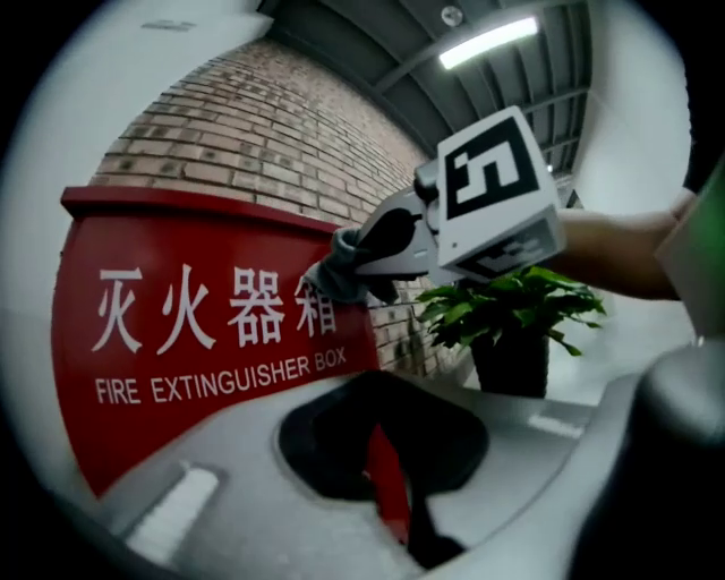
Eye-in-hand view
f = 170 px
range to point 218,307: 11cm
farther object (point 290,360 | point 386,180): point 386,180
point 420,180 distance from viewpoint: 11cm
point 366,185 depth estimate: 68cm
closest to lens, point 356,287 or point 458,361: point 356,287
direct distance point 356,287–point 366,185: 66cm
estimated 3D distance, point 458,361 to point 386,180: 109cm
